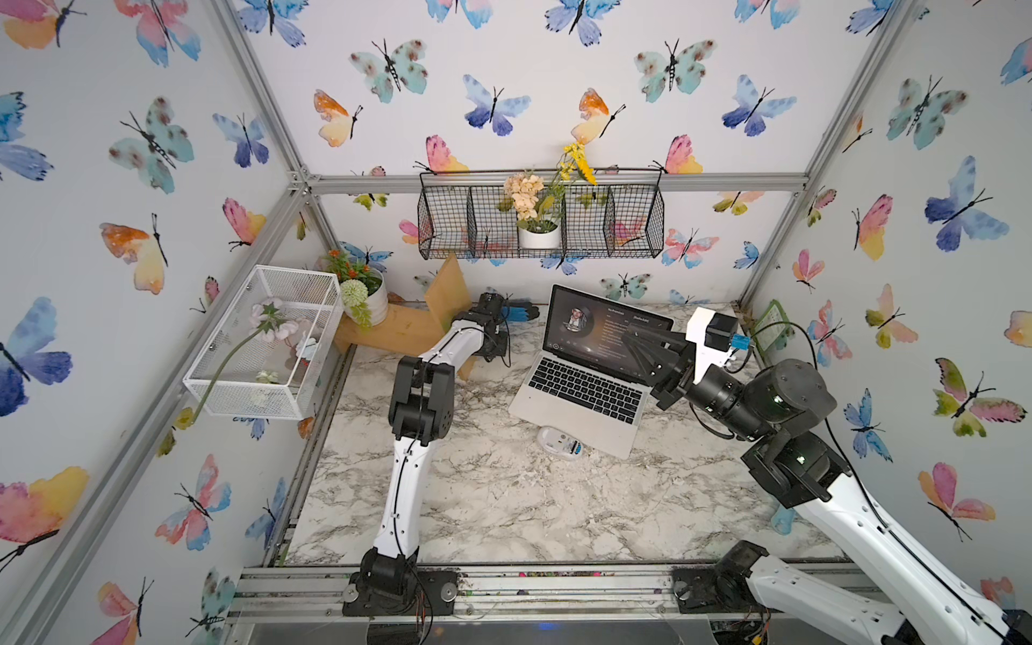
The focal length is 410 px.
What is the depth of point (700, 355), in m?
0.464
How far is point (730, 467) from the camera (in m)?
0.912
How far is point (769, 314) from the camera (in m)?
1.150
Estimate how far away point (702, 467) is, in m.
0.912
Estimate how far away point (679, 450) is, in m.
0.936
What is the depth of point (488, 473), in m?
0.902
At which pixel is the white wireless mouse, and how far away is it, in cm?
(553, 439), 92.2 cm
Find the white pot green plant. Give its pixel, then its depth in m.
(364, 294), 0.956 m
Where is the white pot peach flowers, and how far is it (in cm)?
(539, 208), 87.9 cm
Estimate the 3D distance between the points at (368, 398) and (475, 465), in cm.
33.8
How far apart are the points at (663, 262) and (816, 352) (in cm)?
43.5
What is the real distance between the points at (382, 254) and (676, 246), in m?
0.819
